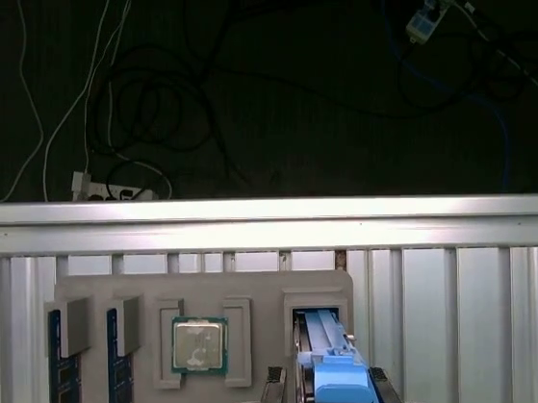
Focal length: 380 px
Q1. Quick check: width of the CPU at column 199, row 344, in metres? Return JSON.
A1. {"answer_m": 0.036}

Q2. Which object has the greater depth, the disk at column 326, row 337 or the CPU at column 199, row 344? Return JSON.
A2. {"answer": "CPU"}

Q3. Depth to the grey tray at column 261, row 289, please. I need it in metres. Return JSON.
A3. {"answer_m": 0.264}

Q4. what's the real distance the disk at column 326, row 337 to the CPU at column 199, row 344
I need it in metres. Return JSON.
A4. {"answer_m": 0.111}

